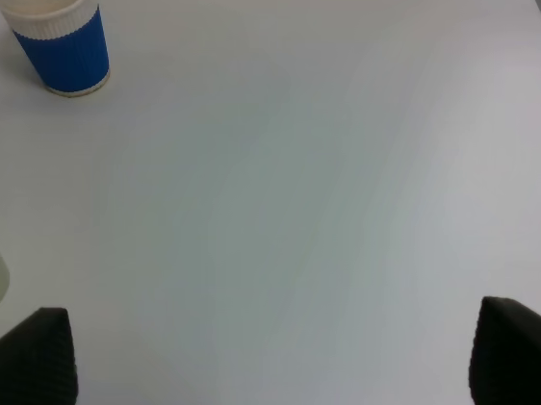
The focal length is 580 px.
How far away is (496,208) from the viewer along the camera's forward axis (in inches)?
16.39

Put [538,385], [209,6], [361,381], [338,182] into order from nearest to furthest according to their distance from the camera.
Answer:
[538,385], [361,381], [338,182], [209,6]

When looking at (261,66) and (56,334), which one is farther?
(261,66)

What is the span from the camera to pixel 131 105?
48.2cm

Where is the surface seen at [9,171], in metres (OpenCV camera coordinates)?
(-0.198, -0.023, 0.440)

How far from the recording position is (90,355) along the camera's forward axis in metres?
0.35

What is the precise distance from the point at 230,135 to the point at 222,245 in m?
0.10

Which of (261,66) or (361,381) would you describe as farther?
(261,66)

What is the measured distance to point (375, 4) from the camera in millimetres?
562

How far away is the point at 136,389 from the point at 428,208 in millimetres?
232

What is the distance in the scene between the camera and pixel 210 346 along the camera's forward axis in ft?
1.16

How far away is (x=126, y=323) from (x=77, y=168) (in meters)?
0.14

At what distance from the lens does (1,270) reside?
375 mm

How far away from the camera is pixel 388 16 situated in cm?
55.1

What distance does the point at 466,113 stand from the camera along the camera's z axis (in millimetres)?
474

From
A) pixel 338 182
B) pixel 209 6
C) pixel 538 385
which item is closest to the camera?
pixel 538 385

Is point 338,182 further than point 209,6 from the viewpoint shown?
No

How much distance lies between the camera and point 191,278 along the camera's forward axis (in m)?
0.38

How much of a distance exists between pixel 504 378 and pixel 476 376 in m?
0.01

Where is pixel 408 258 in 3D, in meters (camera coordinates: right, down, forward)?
(0.093, 0.038, 0.392)

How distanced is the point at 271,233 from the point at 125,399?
0.14m

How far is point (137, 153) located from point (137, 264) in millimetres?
101

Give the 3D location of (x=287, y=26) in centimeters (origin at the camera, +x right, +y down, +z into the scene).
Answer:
(1.5, -16.3, 54.4)
